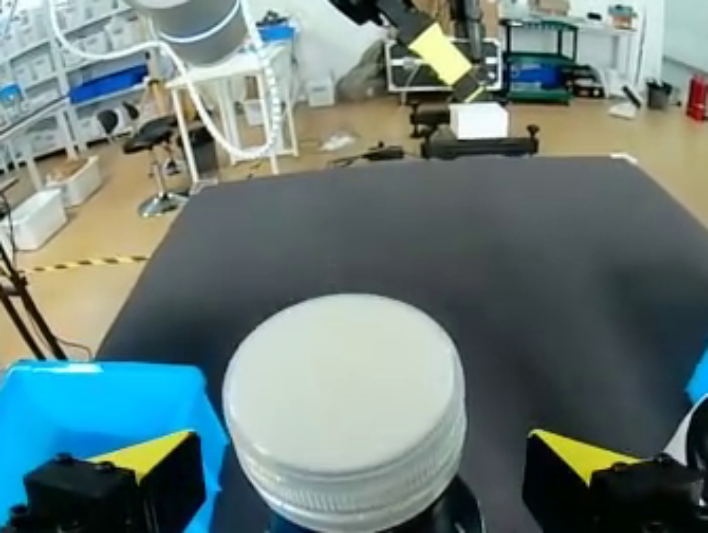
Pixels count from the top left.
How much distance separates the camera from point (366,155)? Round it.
I'd say 2.6 meters.
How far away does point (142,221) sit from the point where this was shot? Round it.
The depth is 2.3 meters.
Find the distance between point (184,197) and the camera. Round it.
Depth: 2.4 meters.
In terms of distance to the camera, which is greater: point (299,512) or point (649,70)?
point (649,70)
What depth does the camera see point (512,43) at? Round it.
Close to 3.5 meters.
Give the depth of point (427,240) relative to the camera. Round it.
Maybe 0.5 meters.
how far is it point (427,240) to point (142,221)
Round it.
Close to 2.2 meters.
